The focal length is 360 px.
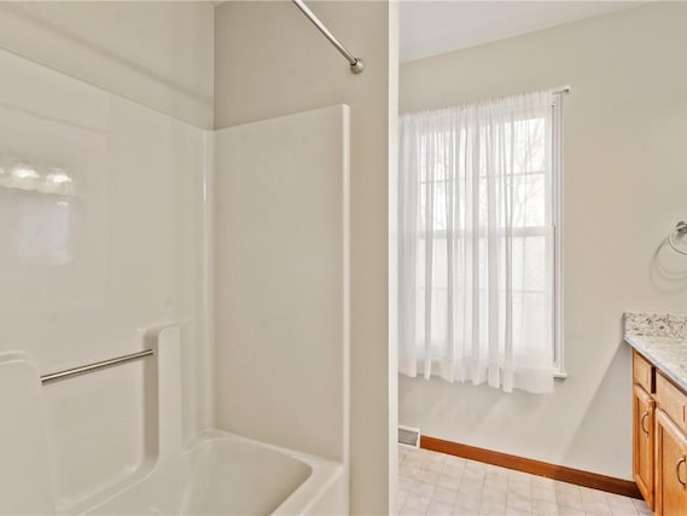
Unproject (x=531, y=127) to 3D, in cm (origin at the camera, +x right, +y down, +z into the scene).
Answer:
(115, -80, 219)

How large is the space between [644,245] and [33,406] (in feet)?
9.00

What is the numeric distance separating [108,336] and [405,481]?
5.95 feet

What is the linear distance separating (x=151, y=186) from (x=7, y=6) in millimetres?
614

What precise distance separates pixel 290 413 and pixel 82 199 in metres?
1.06

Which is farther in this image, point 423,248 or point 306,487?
point 423,248

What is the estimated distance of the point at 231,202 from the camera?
1.61 meters

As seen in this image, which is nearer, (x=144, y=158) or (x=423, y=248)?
(x=144, y=158)

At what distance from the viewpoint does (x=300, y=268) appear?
1435 mm

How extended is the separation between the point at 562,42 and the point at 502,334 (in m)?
1.80

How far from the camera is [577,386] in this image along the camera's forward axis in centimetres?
213

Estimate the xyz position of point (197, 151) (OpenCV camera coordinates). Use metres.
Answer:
(-0.64, -0.47, 1.61)

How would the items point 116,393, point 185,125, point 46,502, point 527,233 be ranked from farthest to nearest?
point 527,233 → point 185,125 → point 116,393 → point 46,502

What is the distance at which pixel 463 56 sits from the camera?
7.96 feet

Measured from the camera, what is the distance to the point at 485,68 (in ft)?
7.75

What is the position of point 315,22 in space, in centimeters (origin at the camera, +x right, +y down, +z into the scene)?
(-9, -74, 114)

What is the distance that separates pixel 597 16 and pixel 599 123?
24.6 inches

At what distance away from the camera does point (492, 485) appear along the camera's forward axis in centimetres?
212

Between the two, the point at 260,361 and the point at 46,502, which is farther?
the point at 260,361

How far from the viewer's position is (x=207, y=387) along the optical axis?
1642 mm

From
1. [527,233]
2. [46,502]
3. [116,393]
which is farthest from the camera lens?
[527,233]

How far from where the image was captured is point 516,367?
7.17 feet

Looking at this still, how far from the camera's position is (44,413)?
3.44 ft
